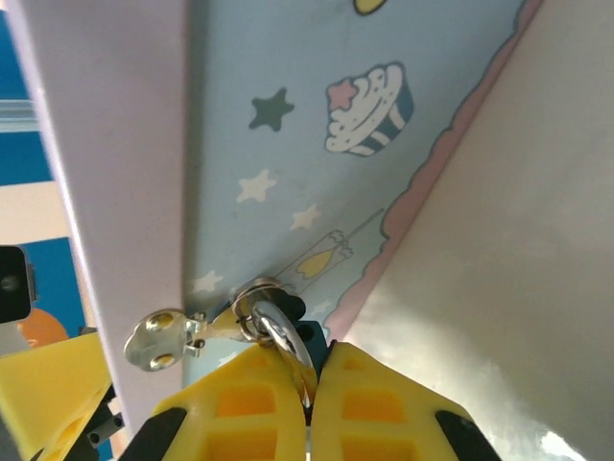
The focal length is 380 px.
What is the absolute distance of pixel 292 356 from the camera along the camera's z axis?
76 mm

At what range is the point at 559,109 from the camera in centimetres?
6.3

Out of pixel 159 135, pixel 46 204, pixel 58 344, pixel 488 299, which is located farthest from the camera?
pixel 46 204

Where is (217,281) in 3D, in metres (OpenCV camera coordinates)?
(-0.020, 0.012, 0.087)

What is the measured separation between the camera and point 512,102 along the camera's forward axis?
0.07m

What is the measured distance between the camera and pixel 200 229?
0.247 feet

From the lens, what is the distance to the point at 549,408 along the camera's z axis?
2.90 inches

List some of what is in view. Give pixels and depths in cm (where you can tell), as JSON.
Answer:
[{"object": "dark padlock", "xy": [290, 307], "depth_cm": 9.1}, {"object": "key", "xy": [293, 355], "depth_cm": 7.6}, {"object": "small ring", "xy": [257, 312]}]

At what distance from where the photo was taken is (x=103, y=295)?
0.243 feet

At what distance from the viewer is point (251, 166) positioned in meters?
0.07

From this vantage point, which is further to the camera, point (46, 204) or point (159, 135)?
point (46, 204)

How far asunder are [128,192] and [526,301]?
0.252 ft

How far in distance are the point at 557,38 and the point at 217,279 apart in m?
0.08

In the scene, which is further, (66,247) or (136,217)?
(66,247)

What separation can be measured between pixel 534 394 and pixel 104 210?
89 mm

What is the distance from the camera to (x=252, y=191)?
7.5 centimetres

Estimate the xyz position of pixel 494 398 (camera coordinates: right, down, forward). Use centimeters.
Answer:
(4.3, 3.8, 8.4)

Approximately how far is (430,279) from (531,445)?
0.132ft
